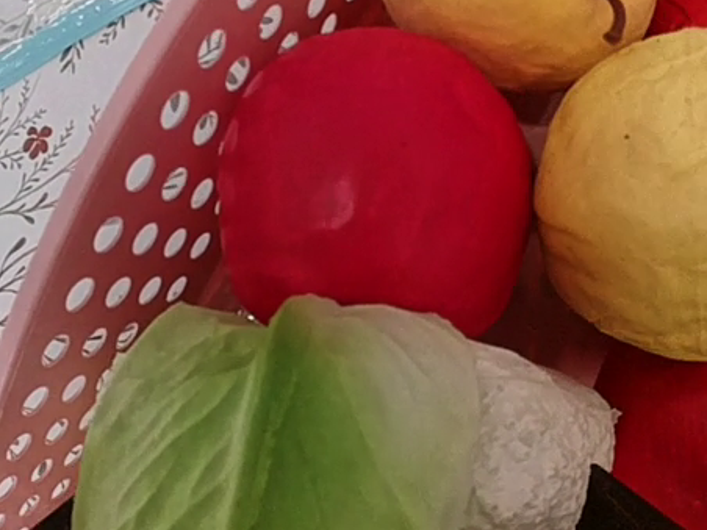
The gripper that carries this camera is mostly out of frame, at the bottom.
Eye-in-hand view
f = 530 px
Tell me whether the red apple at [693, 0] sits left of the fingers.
no
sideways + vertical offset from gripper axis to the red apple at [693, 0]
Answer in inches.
3.8 inches to the right, 3.8 inches up
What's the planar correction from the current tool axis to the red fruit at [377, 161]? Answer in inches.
0.2 inches to the right, 2.3 inches up
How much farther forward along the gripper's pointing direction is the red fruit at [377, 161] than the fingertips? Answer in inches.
roughly 1.2 inches
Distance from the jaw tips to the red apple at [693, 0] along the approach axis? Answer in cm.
roughly 6.8 centimetres
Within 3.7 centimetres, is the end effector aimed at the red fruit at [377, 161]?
no
